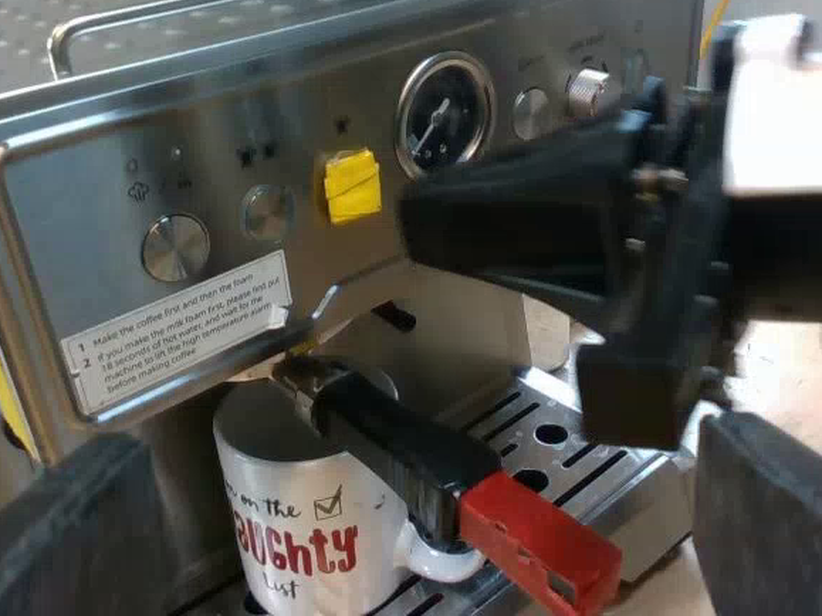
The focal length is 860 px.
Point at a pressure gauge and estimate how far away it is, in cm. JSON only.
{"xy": [445, 114], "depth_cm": 29.1}
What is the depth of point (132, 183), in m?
0.22
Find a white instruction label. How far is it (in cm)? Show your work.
Pixel: (173, 332)
Endpoints: (74, 377), (288, 289)
Size in the image = √((288 − 74)² + (377 − 289)²) = 231 px
True size ≈ 6.8 cm
Depth = focal length × true size ÷ size in the image = 860 × 6.8 ÷ 231 = 25.3 cm
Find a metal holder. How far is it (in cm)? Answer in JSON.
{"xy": [365, 425], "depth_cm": 28.5}
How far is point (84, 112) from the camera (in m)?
0.21
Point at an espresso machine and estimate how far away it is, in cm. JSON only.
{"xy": [108, 163], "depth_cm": 21.6}
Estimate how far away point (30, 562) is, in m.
0.09
